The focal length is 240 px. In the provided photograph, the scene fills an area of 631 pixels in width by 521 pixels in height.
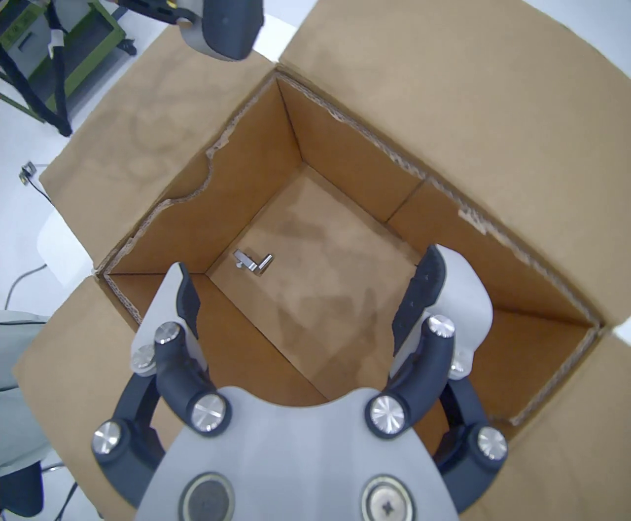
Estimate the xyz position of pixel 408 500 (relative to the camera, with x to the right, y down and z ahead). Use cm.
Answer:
(2.2, 5.4, 4.6)

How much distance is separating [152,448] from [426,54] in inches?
9.47

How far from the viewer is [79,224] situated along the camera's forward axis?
0.200 meters

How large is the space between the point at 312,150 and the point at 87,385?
0.997 feet

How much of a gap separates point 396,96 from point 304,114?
8.6 centimetres

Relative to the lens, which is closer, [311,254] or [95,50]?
[311,254]

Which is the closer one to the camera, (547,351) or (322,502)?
(322,502)

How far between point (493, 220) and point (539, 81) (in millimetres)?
90

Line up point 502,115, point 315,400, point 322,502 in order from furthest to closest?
1. point 315,400
2. point 502,115
3. point 322,502

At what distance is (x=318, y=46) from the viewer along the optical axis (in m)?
0.167

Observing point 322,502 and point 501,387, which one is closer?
point 322,502

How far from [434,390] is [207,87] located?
24.6 centimetres

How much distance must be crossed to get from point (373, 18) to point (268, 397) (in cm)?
32.3

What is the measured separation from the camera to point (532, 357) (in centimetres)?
15.9

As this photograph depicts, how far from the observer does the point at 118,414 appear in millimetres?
68

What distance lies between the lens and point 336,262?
0.313 metres

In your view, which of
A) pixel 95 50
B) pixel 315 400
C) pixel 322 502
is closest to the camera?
pixel 322 502

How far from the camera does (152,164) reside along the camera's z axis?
193 millimetres

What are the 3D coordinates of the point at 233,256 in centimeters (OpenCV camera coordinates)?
(-10.5, 0.9, 33.7)

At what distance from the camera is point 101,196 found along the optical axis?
198mm

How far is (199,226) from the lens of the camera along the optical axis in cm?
25.5

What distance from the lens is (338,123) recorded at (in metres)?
0.179

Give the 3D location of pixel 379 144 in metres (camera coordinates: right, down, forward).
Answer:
(0.052, -0.076, 0.166)
